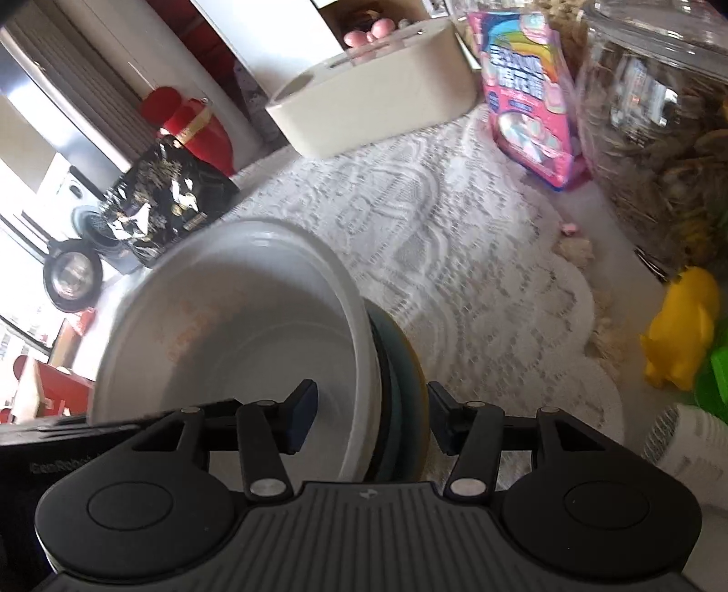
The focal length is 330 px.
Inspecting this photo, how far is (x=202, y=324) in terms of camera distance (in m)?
0.158

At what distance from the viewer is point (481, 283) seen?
21.3 cm

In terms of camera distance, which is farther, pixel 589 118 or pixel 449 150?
pixel 449 150

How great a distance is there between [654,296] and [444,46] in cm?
28.8

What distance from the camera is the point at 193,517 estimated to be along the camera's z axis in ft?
0.143

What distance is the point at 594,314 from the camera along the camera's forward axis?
16.2 centimetres

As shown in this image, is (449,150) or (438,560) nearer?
(438,560)

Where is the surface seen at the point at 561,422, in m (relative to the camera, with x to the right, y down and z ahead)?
(0.052, 0.031, 0.077)

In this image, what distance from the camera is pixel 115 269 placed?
194.9 cm

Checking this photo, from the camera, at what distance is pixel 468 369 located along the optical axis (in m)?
0.189

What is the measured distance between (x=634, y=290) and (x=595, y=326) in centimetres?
4.1

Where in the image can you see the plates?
[405,387]

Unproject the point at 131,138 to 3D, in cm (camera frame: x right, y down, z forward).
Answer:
(-111.4, -79.3, 116.1)

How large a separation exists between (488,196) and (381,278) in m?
0.107

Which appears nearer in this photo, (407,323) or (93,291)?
(407,323)

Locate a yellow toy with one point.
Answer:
(683,337)

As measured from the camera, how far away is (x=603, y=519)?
0.131 feet

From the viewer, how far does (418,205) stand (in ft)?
0.912

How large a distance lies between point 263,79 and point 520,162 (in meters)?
1.582
